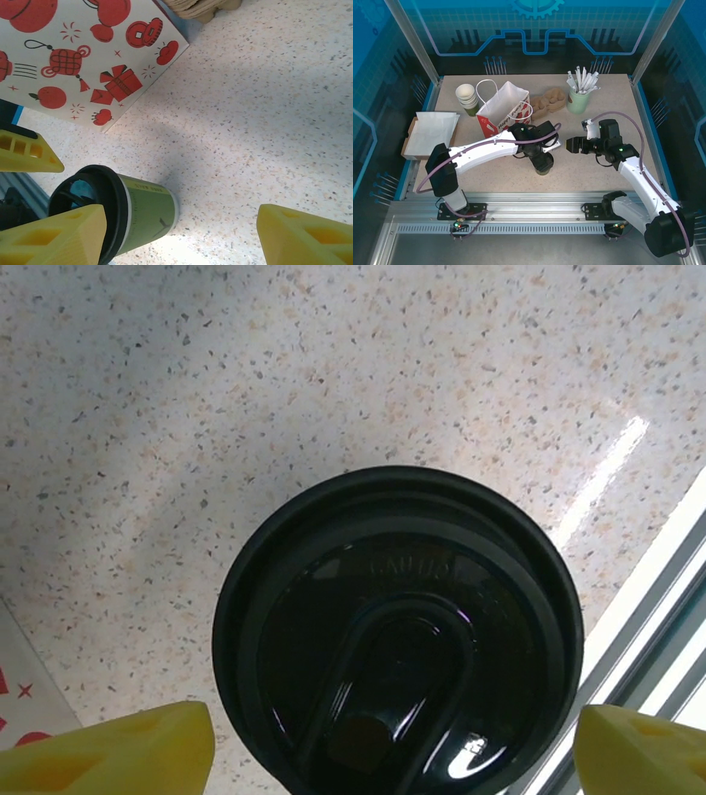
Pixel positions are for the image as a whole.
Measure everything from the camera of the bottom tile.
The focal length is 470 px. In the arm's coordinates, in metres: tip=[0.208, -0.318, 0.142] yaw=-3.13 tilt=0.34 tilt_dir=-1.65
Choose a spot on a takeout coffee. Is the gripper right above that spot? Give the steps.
Takeout coffee: at (398, 670)
Where the gripper would land: (390, 704)
Offset right in the image ~ 0.001 m
Offset up in the image ~ 0.008 m
Image right, in the arm's axes = (cos(yaw), sin(yaw)) = (cos(-3.13), sin(-3.13)) = (-1.000, -0.012)
Image up, in the arm's axes = (-sin(yaw), cos(yaw)) = (0.012, -1.000)
Move = offset right * image right + offset up * image up = 0.001 * (-1.000, -0.012) + 0.008 * (0.012, -1.000) = (-0.001, -0.008) m
New position = tip + move = (0.208, -0.318) + (-0.001, -0.008) = (0.207, -0.326) m
Distance to move = sqrt((-0.001)**2 + (-0.008)**2) = 0.008 m
Lined up (within 0.02 m)? 0.008 < 0.02, so yes
